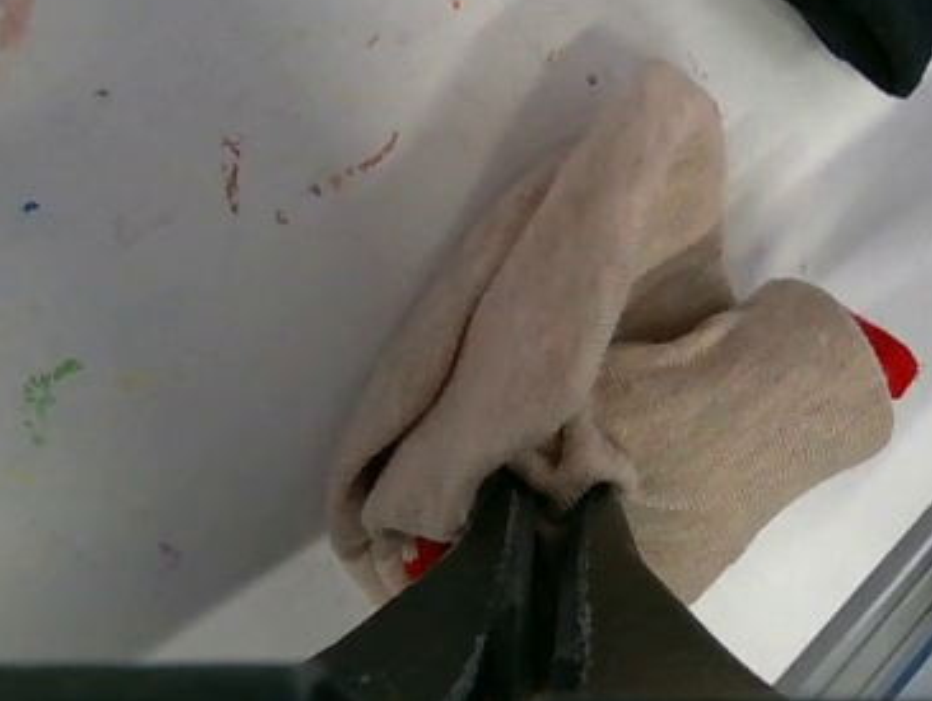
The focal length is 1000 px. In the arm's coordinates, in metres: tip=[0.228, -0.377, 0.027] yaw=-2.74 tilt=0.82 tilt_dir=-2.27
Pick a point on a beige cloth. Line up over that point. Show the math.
Beige cloth: at (581, 347)
Going straight down, the gripper lands at: (484, 438)
Gap right in the image ~ -0.002 m
Gap up in the image ~ 0.028 m
Image right, in the arm's axes = (cos(yaw), sin(yaw)) = (cos(-2.74), sin(-2.74)) = (-0.920, -0.391)
Image up, in the arm's axes = (-sin(yaw), cos(yaw)) = (0.391, -0.920)
Move = gap right * image right + gap up * image up = -0.002 * (-0.920, -0.391) + 0.028 * (0.391, -0.920) = (0.013, -0.025) m
New position = tip + move = (0.228, -0.377) + (0.013, -0.025) = (0.241, -0.402) m
Length of the move = sqrt(0.013**2 + (-0.025)**2) = 0.028 m
Lined up before moving (within 0.02 m)? 0.028 >= 0.02, so no
